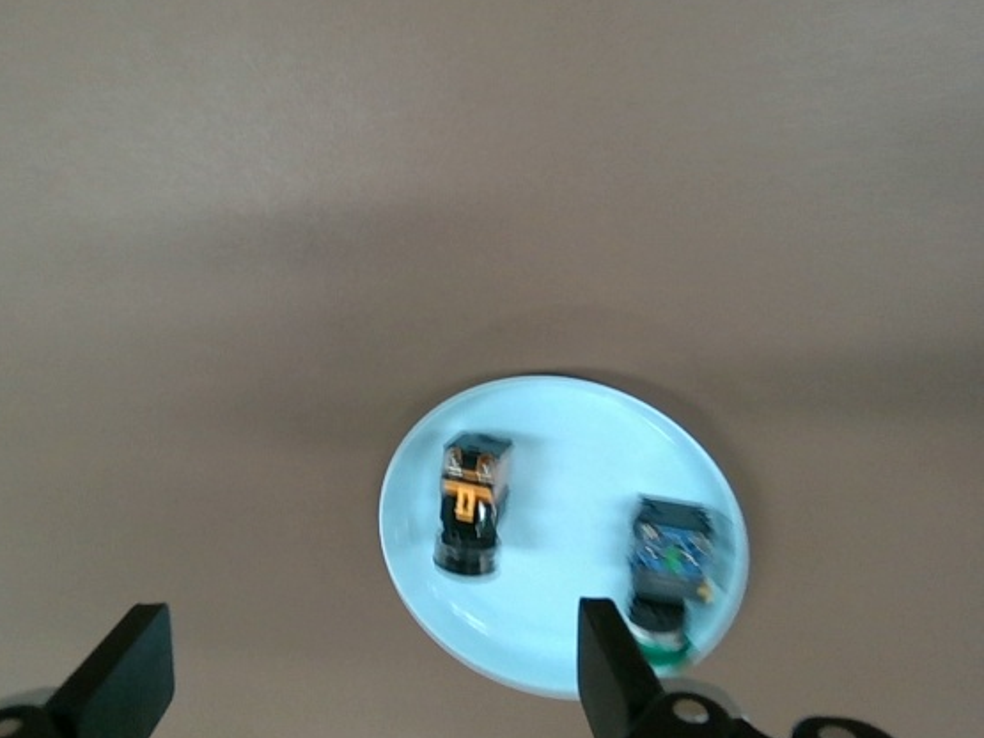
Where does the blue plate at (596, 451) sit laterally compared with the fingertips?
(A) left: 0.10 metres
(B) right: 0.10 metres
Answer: (B) right: 0.10 metres
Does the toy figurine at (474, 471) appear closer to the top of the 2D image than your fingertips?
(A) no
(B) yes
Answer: (B) yes
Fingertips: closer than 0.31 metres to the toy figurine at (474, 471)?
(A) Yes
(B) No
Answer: (A) Yes
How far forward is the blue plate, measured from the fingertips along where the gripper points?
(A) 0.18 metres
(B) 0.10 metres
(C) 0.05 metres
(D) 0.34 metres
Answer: (A) 0.18 metres
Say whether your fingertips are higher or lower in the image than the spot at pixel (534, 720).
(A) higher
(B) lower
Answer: (A) higher
